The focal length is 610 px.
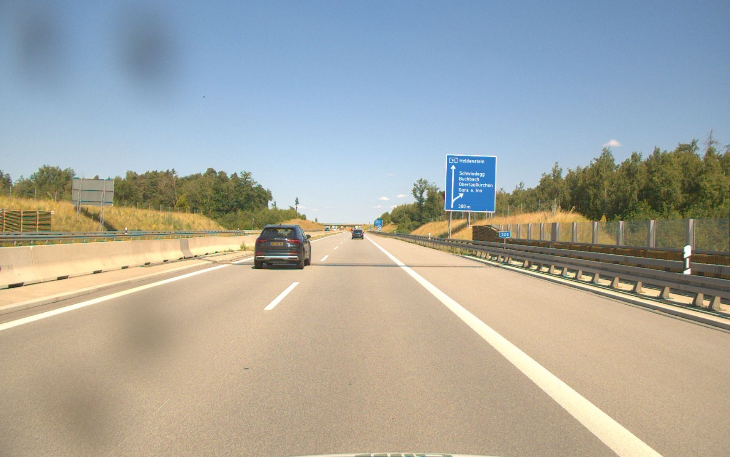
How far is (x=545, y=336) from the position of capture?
29.4 feet

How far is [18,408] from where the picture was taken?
5228 millimetres

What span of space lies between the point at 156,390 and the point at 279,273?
48.8 feet

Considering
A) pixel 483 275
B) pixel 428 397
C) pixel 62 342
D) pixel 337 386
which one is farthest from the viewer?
pixel 483 275

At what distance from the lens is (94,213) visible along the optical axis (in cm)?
6126

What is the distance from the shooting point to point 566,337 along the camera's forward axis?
29.2ft

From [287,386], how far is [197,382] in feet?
2.99

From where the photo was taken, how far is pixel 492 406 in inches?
211

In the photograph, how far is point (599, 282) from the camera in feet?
56.1

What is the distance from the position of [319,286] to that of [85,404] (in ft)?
35.9

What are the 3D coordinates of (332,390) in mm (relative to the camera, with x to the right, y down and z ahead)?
(-370, 1504, 5877)

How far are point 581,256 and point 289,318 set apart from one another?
11471 mm

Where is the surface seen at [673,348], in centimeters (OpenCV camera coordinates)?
(399, 155, 809)

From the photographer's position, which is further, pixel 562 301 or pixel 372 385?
pixel 562 301

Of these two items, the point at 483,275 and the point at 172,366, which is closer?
the point at 172,366

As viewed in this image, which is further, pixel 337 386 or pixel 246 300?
pixel 246 300

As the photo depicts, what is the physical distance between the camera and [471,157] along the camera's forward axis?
64481 millimetres

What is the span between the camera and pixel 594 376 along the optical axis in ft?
21.3

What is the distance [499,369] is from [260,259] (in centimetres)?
1411

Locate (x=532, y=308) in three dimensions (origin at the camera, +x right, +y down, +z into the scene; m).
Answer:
(3.21, 1.57, 12.19)

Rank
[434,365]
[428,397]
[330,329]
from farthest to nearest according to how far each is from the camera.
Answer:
[330,329], [434,365], [428,397]

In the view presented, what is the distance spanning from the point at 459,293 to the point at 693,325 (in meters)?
5.63

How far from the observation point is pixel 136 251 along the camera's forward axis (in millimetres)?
20206
